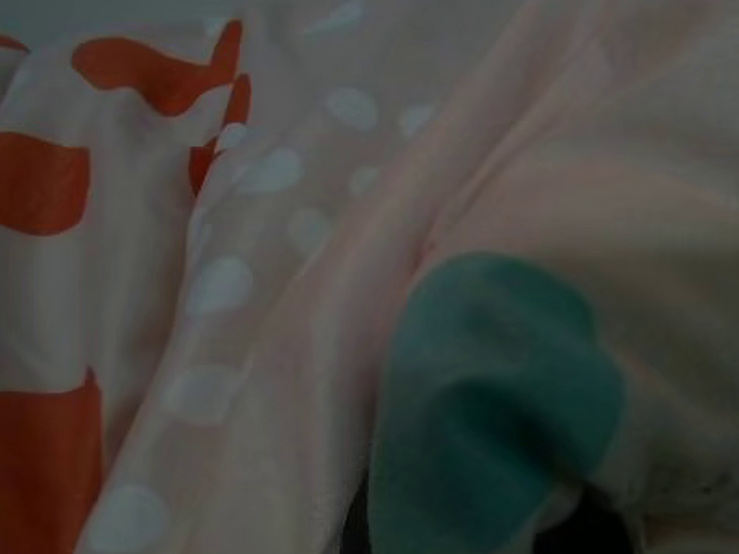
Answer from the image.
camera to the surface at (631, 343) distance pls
6.5 centimetres
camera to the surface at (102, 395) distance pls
11.2 centimetres
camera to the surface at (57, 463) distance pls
10.7 centimetres
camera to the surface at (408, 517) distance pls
5.9 centimetres
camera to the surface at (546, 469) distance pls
6.1 centimetres
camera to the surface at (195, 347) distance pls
10.5 centimetres
